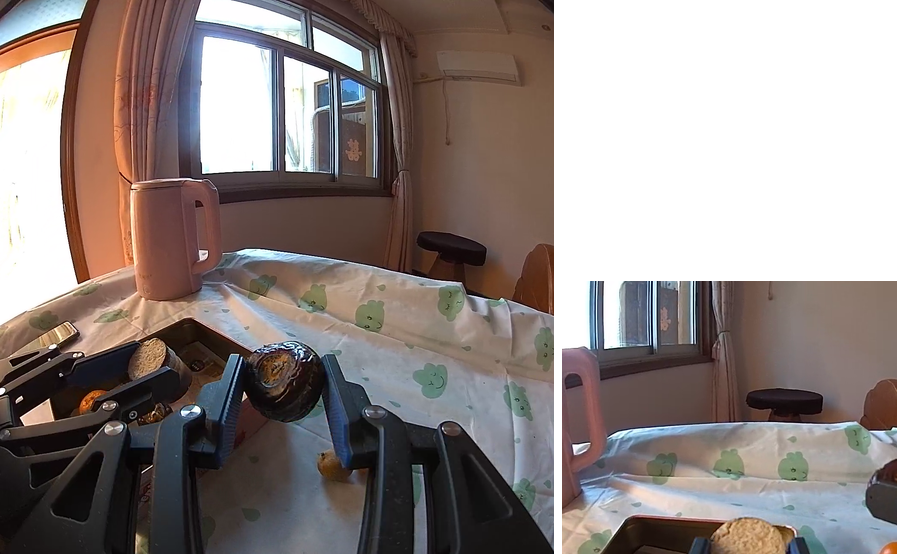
Q1. Could you tell me how far apart the dark metal tray @ (627, 533) and the dark-skinned half fruit @ (748, 551) really are in centimeters?
A1. Approximately 16 cm.

Q2. Could you tell me how far apart the spot at pixel (630, 310) and the spot at pixel (676, 499) really are in centimeters?
A2. Approximately 161 cm.

Q3. Could you tell me how far apart the spot at pixel (582, 448) and the spot at pixel (781, 346) really are in centimeters?
A3. Approximately 232 cm.

Q4. Could you tell me how far apart the spot at pixel (637, 548) and the spot at pixel (562, 400) really are in centimeters?
A4. Approximately 22 cm.

Q5. Between the dark-skinned half fruit @ (748, 551) and the dark metal tray @ (627, 533), which is nearer the lens?
A5. The dark-skinned half fruit, I think.

Q6. I want to know how far the spot at pixel (669, 453) is from the camera. I need it in centimeters.
A6. It's 41 cm away.

Q7. Does the camera see the spot at pixel (676, 499) from a shorter distance than the spot at pixel (781, 346)?
A7. Yep.

Q8. the depth at the spot at pixel (637, 548) in centimeters?
A8. Approximately 24 cm.

